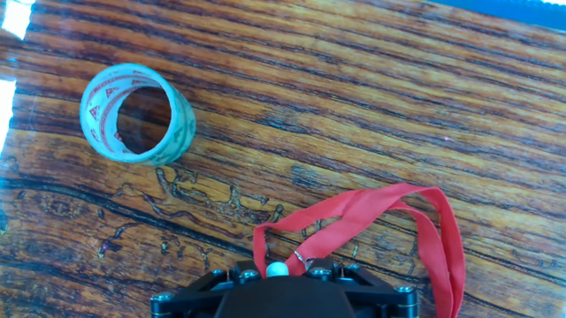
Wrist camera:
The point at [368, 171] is 0 mm above the table.
